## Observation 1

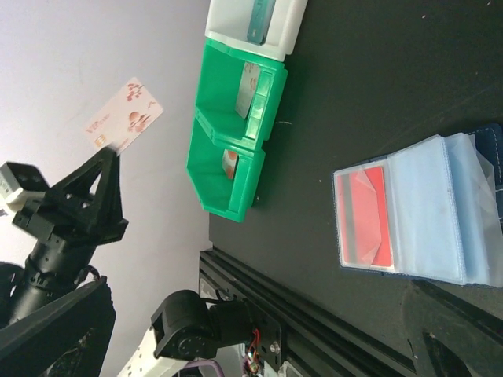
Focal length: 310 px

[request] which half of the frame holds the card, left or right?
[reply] left
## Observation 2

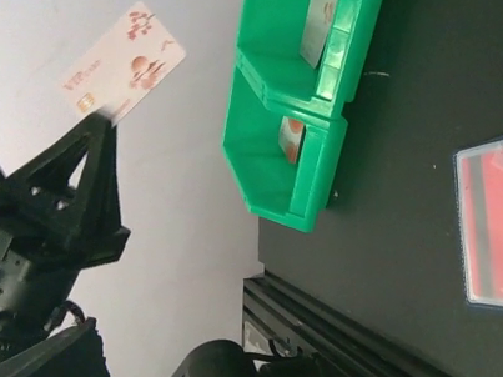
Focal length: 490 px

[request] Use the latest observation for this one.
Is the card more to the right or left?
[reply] left
